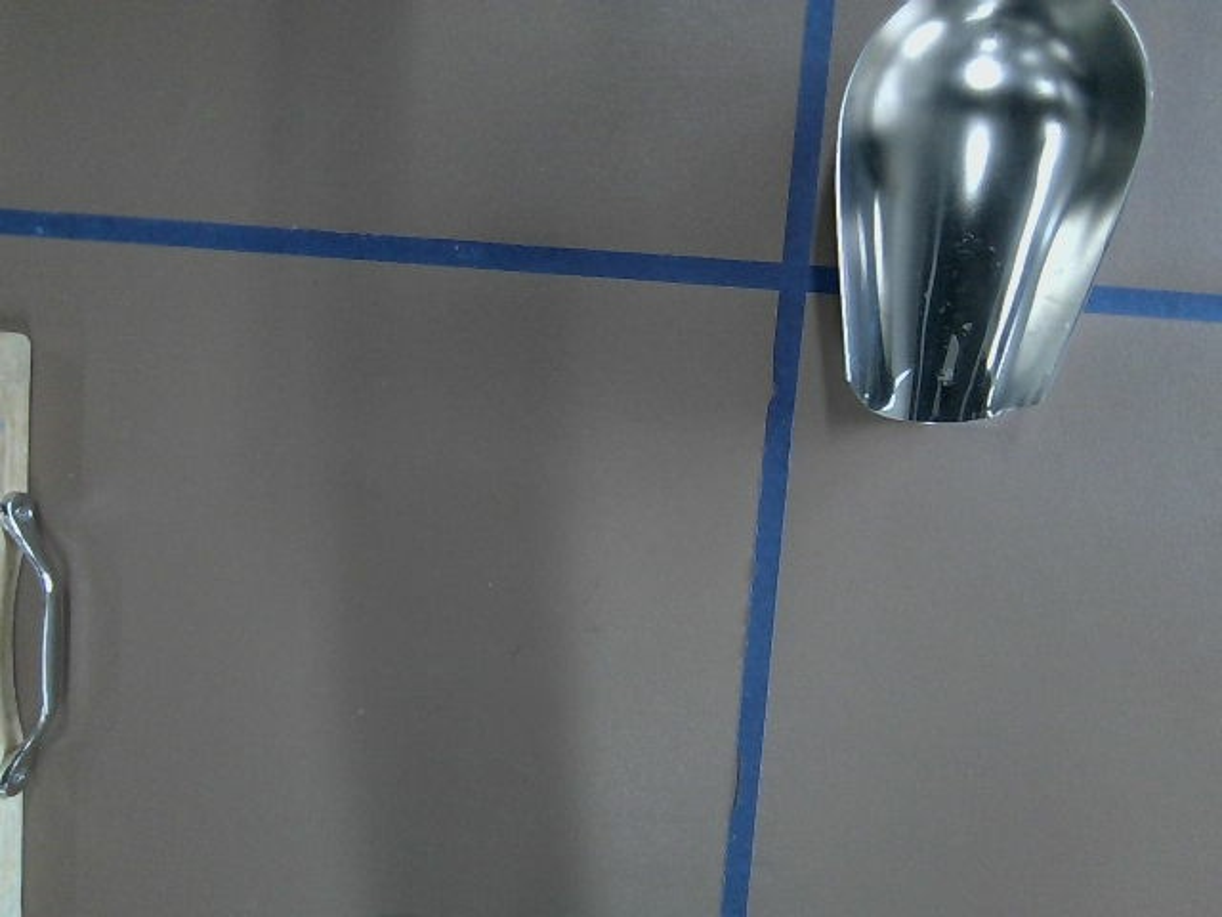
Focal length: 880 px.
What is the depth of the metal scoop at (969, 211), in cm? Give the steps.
True size: about 9.1 cm
Endpoints: (839, 211), (1119, 211)
Size in the image = 1119 - 839 = 280 px
Distance = focal length * true size / size in the image = 880 * 9.1 / 280 = 28.6 cm
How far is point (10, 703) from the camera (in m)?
0.346
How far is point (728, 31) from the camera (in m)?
0.321
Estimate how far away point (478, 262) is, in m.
0.332
